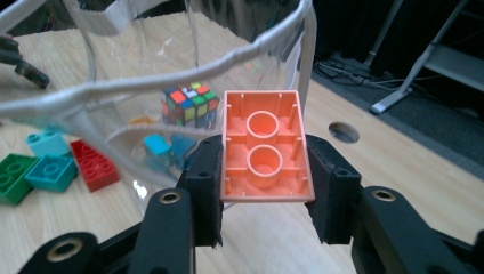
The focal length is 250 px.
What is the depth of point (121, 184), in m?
0.281
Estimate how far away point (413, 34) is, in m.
1.661
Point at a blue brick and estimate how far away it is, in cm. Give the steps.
Pixel: (50, 176)
Edge pixels: (51, 156), (51, 190)
Apparent span = 190 - 156 = 34 px
Real span ~ 3.8 cm
Distance = focal length * real span / apparent span = 250 * 3.8 / 34 = 27.9 cm
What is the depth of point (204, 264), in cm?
23.3
